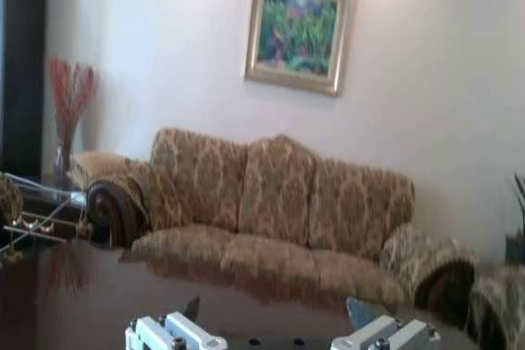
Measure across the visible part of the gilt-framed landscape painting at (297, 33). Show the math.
Real size ≈ 79.1 cm
Edges: (251, 28), (346, 40)
Size in pixels = √((346 − 251)² + (40 − 28)²) = 96 px
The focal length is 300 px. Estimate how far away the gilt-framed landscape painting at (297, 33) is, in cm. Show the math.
Distance from the camera = focal length × real size / size in pixels = 300 × 79.1 / 96 = 247.2 cm
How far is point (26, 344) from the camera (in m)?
0.658
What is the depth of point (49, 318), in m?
0.768
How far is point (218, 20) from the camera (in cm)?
256.2
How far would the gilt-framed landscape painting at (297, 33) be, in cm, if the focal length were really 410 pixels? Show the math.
Distance from the camera = focal length × real size / size in pixels = 410 × 79.1 / 96 = 337.8 cm
